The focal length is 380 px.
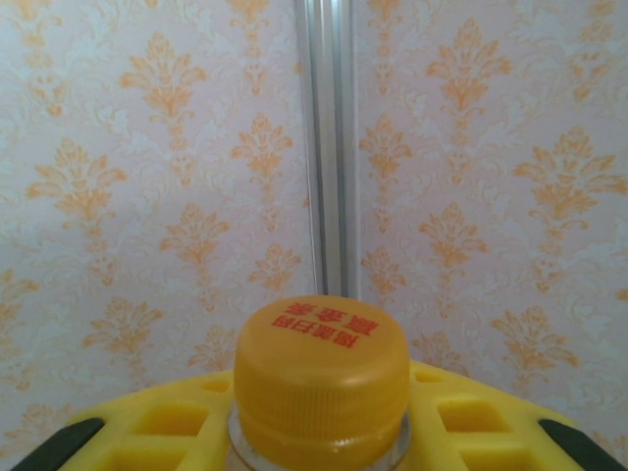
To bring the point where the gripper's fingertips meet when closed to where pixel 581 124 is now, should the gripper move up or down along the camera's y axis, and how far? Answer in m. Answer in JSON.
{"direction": "up", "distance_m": 0.095}

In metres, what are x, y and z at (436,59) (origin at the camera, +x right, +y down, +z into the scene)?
(0.083, -0.122, 0.268)

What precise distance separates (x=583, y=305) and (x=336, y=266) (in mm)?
214

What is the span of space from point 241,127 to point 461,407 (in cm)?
29.0

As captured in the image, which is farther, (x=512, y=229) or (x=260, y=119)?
(x=260, y=119)

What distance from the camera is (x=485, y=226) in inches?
10.79

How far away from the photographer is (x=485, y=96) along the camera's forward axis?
248 millimetres

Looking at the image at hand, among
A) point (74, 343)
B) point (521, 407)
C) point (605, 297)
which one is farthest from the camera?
point (74, 343)

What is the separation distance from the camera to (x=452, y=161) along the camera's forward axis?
280 millimetres

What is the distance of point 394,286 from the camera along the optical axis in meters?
0.368

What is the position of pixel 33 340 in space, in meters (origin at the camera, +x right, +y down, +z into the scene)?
(-0.201, 0.076, 0.269)

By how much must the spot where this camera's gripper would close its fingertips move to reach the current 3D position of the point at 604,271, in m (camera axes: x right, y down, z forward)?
(0.167, -0.012, 0.128)

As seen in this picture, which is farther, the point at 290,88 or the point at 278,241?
the point at 278,241

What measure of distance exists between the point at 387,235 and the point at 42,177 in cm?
26.9

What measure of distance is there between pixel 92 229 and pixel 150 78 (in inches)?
4.50

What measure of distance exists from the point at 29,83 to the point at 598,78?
1.054 ft

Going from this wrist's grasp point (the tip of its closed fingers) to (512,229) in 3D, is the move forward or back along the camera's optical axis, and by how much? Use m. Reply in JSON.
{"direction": "forward", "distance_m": 0.166}

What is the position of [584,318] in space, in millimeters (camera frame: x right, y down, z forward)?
(166, 54, 237)

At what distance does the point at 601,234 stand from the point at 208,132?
275mm

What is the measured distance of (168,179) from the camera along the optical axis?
294mm

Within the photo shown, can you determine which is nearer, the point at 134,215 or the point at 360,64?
the point at 134,215

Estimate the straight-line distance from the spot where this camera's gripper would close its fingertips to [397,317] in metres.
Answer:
0.301

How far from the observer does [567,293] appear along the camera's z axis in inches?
9.50

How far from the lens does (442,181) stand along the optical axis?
29.3 cm

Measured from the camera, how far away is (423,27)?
0.882ft

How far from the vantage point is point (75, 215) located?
0.262m

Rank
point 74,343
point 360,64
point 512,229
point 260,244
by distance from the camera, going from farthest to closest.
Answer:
point 260,244, point 360,64, point 74,343, point 512,229
